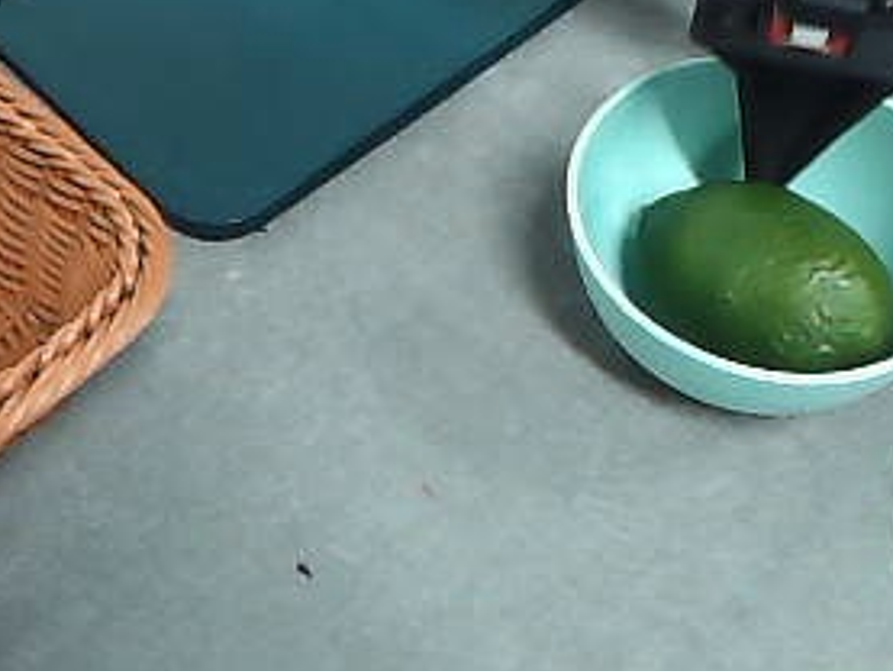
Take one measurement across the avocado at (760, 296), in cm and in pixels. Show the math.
Actual size ≈ 5.8 cm
Edges: (760, 182), (760, 366)
Size in the image = 366 - 182 = 184 px
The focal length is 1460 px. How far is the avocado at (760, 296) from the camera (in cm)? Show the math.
Depth = focal length * actual size / size in the image = 1460 * 5.8 / 184 = 46.0 cm
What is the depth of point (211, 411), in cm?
44.7
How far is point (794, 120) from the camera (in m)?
0.455
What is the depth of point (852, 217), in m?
0.473
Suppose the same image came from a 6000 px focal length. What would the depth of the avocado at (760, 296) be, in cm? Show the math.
Depth = focal length * actual size / size in the image = 6000 * 5.8 / 184 = 189.1 cm
